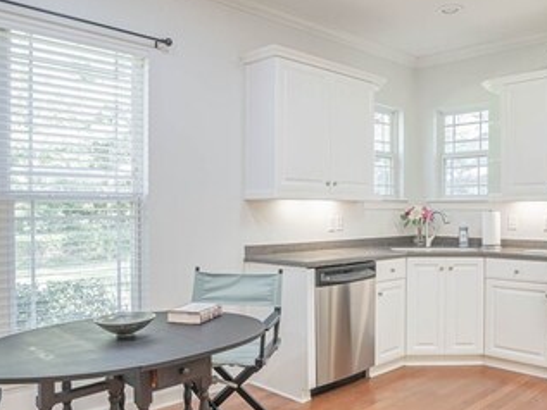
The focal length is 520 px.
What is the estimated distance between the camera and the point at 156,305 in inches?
131

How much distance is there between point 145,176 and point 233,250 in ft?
2.72

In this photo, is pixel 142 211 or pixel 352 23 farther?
pixel 352 23

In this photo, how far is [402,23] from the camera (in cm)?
426

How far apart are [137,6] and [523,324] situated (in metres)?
3.42

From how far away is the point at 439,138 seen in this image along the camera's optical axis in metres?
5.11

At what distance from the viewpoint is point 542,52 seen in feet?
14.2

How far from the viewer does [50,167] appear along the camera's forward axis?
298 centimetres

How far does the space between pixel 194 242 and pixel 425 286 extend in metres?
1.83

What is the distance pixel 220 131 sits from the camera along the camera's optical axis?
3.68 metres

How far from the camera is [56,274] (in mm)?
2987

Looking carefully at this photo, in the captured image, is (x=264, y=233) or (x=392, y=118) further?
(x=392, y=118)

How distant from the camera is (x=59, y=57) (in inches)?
119

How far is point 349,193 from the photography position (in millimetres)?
4096

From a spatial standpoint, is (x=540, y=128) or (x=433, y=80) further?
(x=433, y=80)

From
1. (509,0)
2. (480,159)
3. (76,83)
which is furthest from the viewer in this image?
(480,159)

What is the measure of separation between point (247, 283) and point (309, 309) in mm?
600

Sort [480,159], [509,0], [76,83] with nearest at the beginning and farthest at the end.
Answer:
[76,83], [509,0], [480,159]

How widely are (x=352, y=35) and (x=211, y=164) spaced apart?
1.89 m

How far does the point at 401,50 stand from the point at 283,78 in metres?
1.89

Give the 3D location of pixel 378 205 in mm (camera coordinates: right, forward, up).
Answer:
(1009, 4875, -9)

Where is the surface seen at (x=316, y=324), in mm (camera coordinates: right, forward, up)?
(293, 3402, -788)

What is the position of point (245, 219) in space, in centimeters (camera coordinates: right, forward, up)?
(-19, 384, -11)
